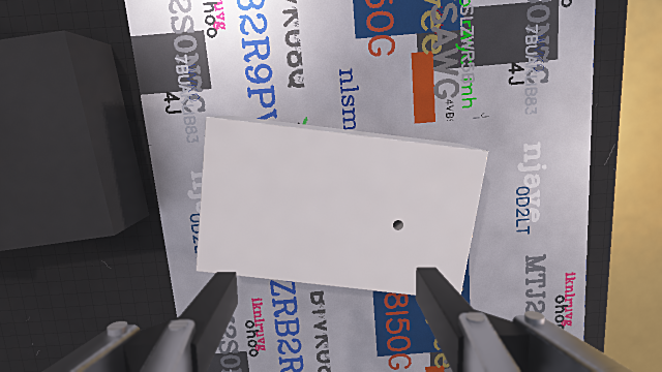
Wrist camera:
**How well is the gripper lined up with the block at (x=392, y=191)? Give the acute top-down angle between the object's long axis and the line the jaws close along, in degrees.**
8 deg

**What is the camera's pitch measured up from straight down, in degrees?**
11 deg

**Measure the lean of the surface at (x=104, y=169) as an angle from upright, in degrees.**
0 deg

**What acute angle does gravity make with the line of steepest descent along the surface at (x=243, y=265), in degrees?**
90 deg

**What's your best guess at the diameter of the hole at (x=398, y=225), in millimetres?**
7 mm

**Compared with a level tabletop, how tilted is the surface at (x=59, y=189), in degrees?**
0 deg

